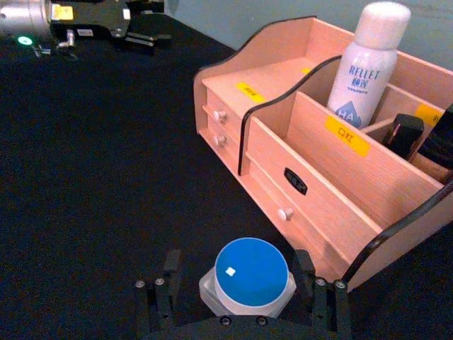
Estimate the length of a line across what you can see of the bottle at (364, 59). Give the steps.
Physical span: about 4.3 cm
Edges: (345, 51), (392, 72)
Apparent span = sqrt((392 - 345)^2 + (72 - 51)^2) = 51 px
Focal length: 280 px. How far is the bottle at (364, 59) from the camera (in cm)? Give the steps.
Depth = focal length * physical span / apparent span = 280 * 4.3 / 51 = 23.6 cm
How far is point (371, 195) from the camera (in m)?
0.25
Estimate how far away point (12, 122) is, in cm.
41.3
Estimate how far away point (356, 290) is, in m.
0.25
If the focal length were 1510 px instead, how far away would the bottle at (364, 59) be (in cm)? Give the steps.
Depth = focal length * physical span / apparent span = 1510 * 4.3 / 51 = 127.3 cm
